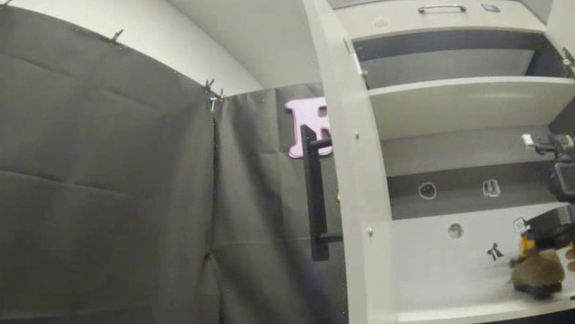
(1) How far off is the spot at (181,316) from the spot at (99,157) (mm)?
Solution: Roughly 683 mm in a straight line.
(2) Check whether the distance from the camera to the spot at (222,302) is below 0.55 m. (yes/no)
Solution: No.
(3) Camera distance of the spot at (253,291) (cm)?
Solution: Estimated at 98 cm.
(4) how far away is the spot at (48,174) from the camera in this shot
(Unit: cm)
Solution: The depth is 64 cm.
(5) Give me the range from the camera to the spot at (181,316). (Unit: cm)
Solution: Depth: 85 cm.
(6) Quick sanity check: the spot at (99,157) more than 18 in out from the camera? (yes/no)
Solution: Yes.
